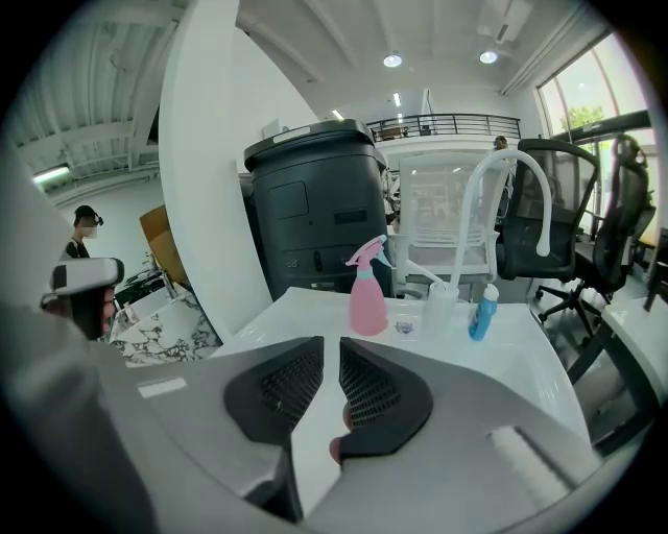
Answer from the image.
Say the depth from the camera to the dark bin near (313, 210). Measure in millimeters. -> roughly 548 millimeters
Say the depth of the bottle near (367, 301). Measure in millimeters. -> roughly 304 millimeters
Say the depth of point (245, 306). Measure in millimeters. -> roughly 559 millimeters
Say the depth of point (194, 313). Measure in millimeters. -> roughly 587 millimeters
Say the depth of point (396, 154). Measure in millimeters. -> roughly 4480 millimeters
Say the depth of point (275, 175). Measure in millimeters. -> roughly 529 millimeters
